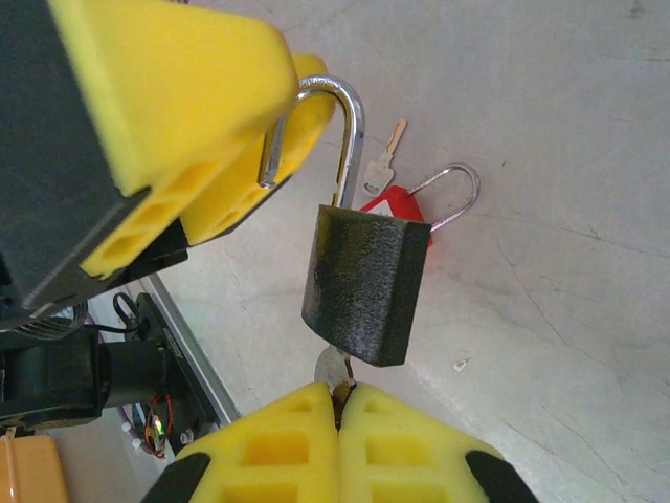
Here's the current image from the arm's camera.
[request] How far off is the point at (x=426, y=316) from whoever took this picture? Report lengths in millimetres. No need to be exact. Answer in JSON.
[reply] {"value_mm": 239}
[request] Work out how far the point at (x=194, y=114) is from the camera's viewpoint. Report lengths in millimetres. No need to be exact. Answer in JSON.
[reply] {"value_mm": 68}
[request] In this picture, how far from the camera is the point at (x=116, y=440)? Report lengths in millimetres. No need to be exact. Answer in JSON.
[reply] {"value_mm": 504}
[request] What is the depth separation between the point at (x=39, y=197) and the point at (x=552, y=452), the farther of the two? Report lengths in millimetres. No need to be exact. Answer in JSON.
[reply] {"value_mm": 118}
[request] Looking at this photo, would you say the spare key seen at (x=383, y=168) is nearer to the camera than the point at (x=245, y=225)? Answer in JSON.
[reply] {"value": true}
